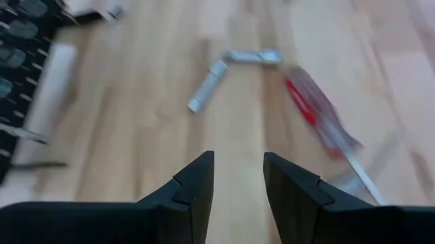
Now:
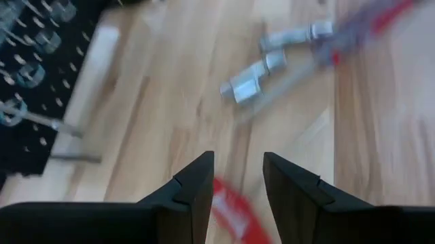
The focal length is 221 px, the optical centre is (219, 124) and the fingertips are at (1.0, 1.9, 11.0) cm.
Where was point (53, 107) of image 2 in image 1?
[13, 118]
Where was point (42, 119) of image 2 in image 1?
[5, 126]
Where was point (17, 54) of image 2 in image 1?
out of view
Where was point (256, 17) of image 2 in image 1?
[204, 37]
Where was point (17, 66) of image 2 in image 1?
out of view
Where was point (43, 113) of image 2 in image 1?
[4, 124]
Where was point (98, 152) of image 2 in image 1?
[63, 159]
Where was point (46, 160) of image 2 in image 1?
[8, 169]
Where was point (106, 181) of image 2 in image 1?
[74, 185]
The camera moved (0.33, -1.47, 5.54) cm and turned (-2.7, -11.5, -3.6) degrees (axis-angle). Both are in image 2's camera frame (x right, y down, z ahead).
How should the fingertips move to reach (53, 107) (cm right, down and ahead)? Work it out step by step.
Match in image 1: (13, 118)
Lens distortion: small
Corrected for the turn = (13, 118) rotated by (2.7, 11.5, 3.6) degrees = (84, 99)
Parallax in x = 84 - 53 = 31 px
Pixels from centre = 84 - 219 = -135 px
Depth = (focal length * move right - pixels from centre * move ahead) / parallax = (221 * 0.33 - (-135) * 5.54) / 31 = (72.93 - (-747.9)) / 31 = 820.83 / 31 = 26.5 cm
Right of the camera: about -20.2 cm
Down from the camera: about -2.0 cm
From the fingertips = (right, down, depth) - fingertips = (-20.2, -2.0, 26.5) - (1.0, 1.9, 11.0) = (-21.2, -3.9, 15.5) cm
Between the fingers? no
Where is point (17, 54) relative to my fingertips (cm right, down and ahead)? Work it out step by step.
Match in image 1: out of view, so can't triangulate
Depth: about 22.5 cm
Right of the camera: about -20.9 cm
Down from the camera: about -7.2 cm
From the fingertips = (right, down, depth) - fingertips = (-20.9, -7.2, 22.5) - (1.0, 1.9, 11.0) = (-21.9, -9.1, 11.5) cm
Between the fingers? no
